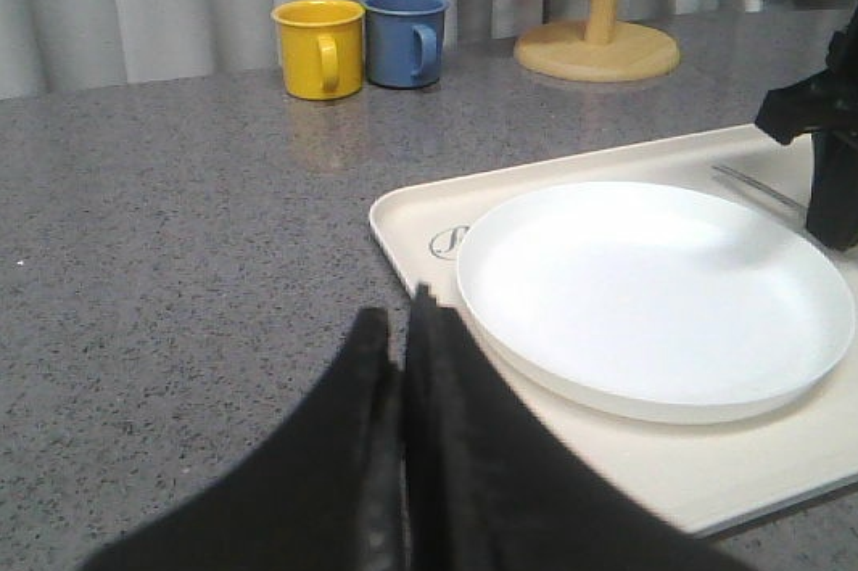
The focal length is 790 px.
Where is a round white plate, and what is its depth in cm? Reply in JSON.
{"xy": [659, 303], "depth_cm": 39.4}
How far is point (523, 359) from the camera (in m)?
0.342
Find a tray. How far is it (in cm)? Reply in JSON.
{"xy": [709, 476], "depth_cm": 30.0}
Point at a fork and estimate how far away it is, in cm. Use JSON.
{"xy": [787, 201], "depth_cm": 48.4}
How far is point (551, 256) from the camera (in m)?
0.432
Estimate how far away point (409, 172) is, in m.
0.538
